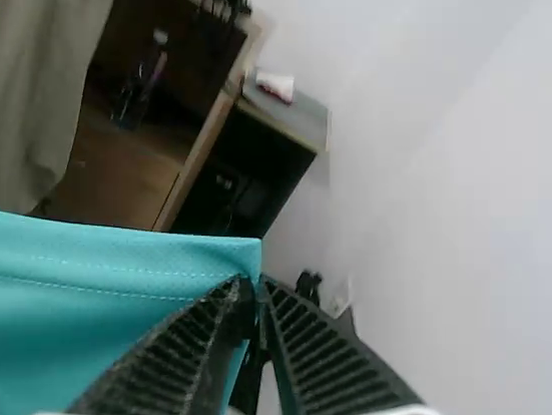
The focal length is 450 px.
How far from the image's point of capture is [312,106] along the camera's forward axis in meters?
1.365

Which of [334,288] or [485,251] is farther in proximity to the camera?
[334,288]

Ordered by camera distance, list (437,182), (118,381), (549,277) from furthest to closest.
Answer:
1. (437,182)
2. (549,277)
3. (118,381)

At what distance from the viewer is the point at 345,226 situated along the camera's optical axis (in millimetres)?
1470

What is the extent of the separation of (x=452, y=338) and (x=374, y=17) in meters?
0.907

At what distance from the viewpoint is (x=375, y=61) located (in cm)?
133.8

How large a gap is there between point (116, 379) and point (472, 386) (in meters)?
0.817

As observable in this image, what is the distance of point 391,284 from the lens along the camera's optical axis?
3.789ft

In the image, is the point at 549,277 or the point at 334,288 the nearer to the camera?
the point at 549,277

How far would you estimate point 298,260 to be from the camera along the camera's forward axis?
154.6cm

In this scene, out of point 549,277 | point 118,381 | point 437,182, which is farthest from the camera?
point 437,182

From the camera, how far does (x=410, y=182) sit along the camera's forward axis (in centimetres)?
129.6

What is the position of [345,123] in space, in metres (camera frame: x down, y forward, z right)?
(-0.257, 1.397, 0.212)

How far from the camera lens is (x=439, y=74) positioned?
128.6cm

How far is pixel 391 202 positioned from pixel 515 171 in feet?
1.449

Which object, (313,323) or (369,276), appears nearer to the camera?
(313,323)

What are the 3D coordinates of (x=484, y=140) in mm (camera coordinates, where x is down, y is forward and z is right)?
(-157, 1077, 491)

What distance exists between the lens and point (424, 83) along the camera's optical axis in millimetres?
1305

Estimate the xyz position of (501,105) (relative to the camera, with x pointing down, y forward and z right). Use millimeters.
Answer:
(-240, 1078, 531)

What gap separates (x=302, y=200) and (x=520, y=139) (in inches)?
26.86

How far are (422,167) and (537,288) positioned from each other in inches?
22.77

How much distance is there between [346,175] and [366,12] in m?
0.475

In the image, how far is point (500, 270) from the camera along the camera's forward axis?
0.844 meters
